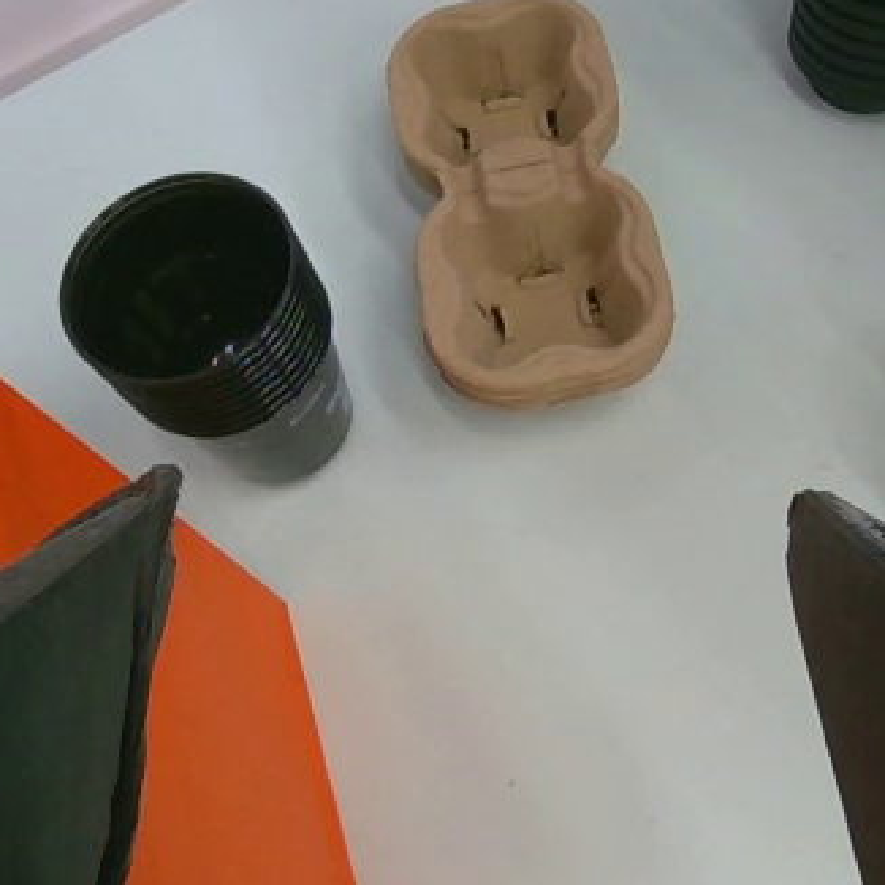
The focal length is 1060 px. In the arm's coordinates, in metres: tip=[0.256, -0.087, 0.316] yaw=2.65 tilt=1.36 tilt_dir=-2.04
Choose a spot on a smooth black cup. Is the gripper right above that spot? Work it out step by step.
Smooth black cup: pixel (196, 308)
Going straight down, the gripper lands at: (594, 792)
Error right in the picture ~ -0.150 m
Error up in the picture ~ 0.183 m
Picture right, in the arm's axes = (cos(yaw), sin(yaw)) = (cos(2.65), sin(2.65)) = (-0.882, 0.472)
Picture up, in the arm's axes = (-sin(yaw), cos(yaw)) = (-0.472, -0.882)
Move = error right * picture right + error up * picture up = -0.150 * (-0.882, 0.472) + 0.183 * (-0.472, -0.882) = (0.046, -0.232) m
Target = tip + move = (0.256, -0.087) + (0.046, -0.232) = (0.302, -0.319) m
Distance to move = sqrt(0.046**2 + (-0.232)**2) = 0.237 m
Lined up (within 0.02 m)? 0.237 >= 0.02, so no
